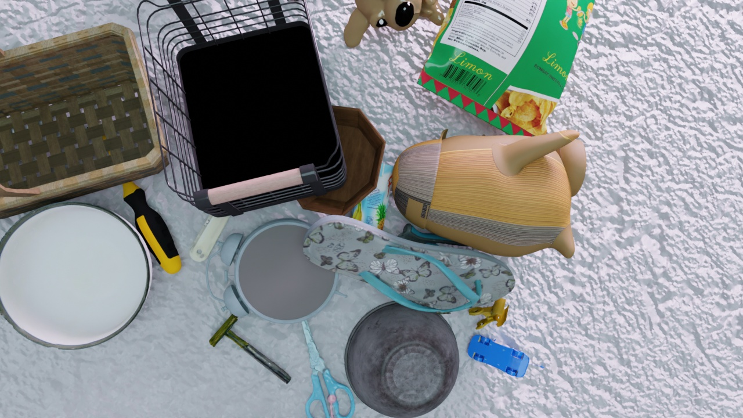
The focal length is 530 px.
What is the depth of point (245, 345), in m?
0.620
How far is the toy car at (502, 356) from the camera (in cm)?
68.4
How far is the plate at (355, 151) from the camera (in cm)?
61.7
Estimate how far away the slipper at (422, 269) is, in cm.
60.7
